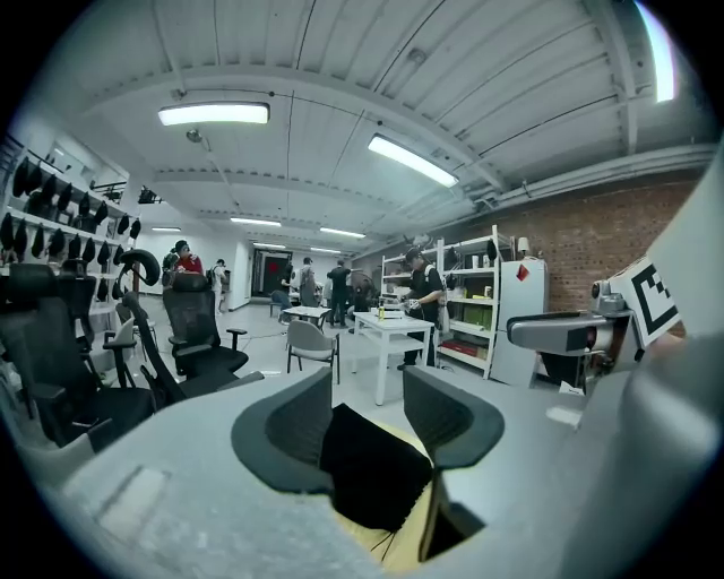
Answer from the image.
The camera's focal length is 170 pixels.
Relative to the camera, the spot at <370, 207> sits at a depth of ten feet.
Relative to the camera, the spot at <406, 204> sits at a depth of ten feet.
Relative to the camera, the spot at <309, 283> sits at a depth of twelve feet.
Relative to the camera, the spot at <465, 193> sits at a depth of eight feet.
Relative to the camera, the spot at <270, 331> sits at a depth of eleven feet.
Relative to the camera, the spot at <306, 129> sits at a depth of five feet.
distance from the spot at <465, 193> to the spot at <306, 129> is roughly eight feet
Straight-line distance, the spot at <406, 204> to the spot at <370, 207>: two feet.
